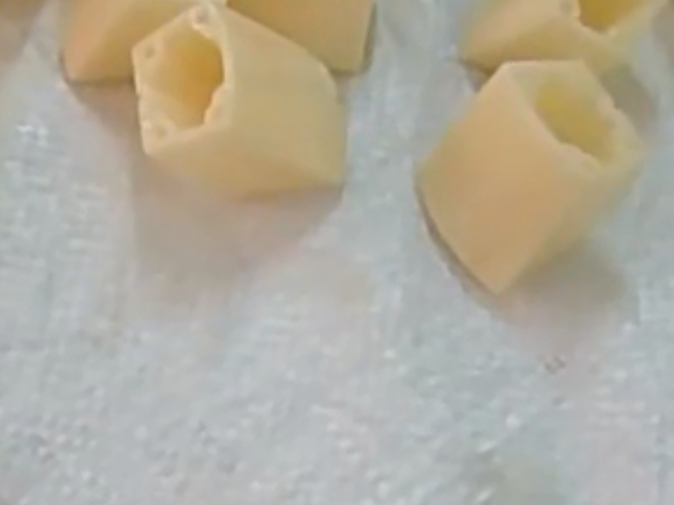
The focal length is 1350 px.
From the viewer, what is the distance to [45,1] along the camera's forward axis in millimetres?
347

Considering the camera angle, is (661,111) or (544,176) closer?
(544,176)

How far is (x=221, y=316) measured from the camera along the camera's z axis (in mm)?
307

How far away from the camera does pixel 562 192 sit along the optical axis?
29.3cm

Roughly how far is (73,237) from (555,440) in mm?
119

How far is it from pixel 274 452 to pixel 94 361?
0.05 metres

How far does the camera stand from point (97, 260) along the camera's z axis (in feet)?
1.02

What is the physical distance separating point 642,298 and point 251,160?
9.5cm

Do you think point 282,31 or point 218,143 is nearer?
point 218,143

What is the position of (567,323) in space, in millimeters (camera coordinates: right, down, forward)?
(53, 16, 308)

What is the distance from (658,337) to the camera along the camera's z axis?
30.4 centimetres

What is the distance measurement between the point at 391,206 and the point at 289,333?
40 millimetres

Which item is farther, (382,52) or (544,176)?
(382,52)

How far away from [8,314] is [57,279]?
0.045 ft

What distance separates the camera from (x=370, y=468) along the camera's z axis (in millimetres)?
288

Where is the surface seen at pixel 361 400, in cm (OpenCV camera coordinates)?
(0.5, 3.2, 29.6)

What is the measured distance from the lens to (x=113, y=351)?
302mm

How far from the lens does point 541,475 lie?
0.949ft

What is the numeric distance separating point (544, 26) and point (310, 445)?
4.37 inches

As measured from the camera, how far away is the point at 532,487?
11.32 inches

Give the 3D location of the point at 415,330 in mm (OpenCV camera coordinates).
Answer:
(18, 18, 304)
